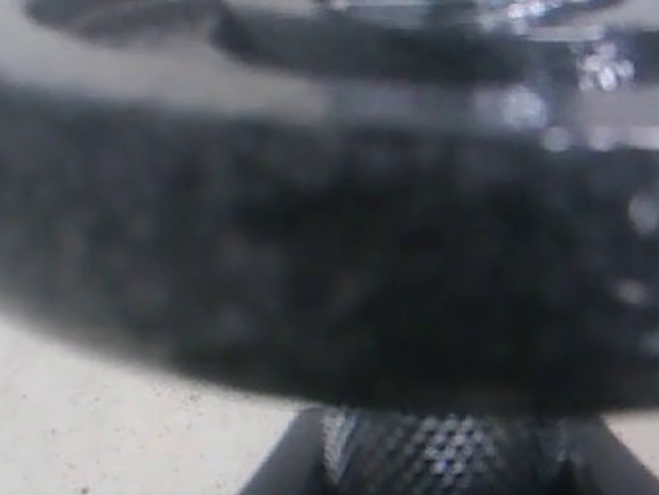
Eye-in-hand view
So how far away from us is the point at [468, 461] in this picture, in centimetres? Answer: 9.0 cm
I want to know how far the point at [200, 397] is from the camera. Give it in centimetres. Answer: 27.7 cm
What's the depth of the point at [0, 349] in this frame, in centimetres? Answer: 31.3 cm
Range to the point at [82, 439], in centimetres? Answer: 28.8 cm
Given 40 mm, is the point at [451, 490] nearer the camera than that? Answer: Nope
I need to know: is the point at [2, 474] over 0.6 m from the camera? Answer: Nope
